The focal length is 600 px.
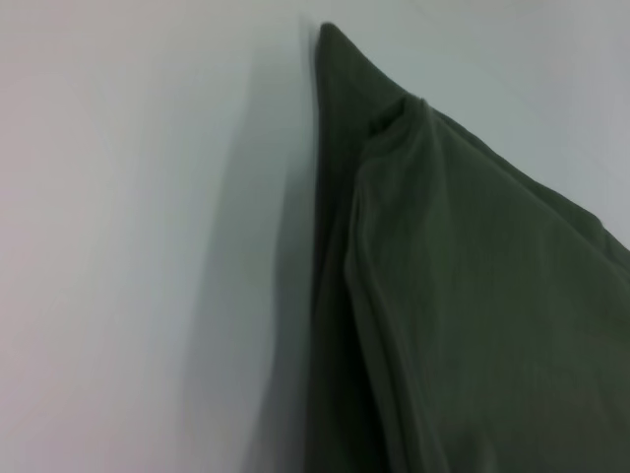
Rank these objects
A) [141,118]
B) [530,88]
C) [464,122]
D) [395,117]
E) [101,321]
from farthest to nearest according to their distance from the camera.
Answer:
[530,88] → [464,122] → [395,117] → [141,118] → [101,321]

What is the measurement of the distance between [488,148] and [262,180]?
17.8 cm

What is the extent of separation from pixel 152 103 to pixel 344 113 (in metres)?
0.093

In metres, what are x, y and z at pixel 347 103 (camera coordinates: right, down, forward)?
(0.017, -0.060, 0.266)

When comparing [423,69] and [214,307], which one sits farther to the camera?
[423,69]

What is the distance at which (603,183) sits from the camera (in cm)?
46.2

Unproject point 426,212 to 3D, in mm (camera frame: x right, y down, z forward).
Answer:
(53, -13, 271)

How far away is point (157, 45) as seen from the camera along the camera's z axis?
20.8cm

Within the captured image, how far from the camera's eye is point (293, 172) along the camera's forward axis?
233 mm

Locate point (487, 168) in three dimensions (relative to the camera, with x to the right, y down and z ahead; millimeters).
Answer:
(97, -38, 326)

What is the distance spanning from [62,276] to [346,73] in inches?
6.40

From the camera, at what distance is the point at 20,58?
172 millimetres

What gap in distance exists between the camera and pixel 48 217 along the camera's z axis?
0.162 meters

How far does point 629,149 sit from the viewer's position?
536 mm

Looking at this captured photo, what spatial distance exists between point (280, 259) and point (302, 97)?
0.078 metres

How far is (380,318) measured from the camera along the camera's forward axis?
0.220 metres

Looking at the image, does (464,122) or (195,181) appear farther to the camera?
(464,122)

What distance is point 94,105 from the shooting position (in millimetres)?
183

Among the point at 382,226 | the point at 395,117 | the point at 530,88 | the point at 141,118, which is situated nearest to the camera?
the point at 141,118

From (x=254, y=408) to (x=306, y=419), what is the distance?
0.022 metres

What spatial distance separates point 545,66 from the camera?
0.462 m

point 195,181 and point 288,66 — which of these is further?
point 288,66

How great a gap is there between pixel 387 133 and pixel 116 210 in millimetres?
141
